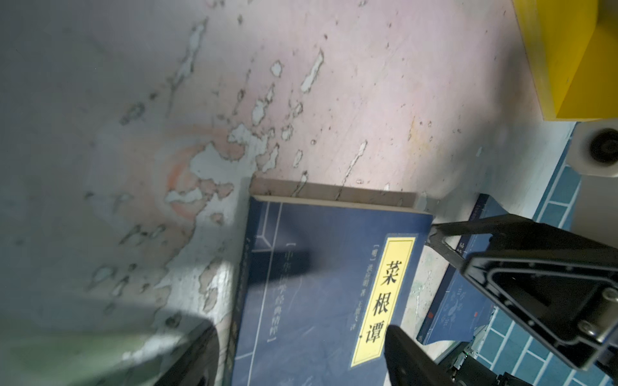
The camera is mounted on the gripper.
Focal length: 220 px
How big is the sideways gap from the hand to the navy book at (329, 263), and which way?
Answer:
1.4 centimetres right to line up with the navy book at (329, 263).
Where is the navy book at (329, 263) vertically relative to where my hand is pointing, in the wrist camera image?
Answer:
Jog 2.2 centimetres up.
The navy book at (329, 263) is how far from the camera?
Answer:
The camera is 10.2 centimetres from the navy book at (329, 263).
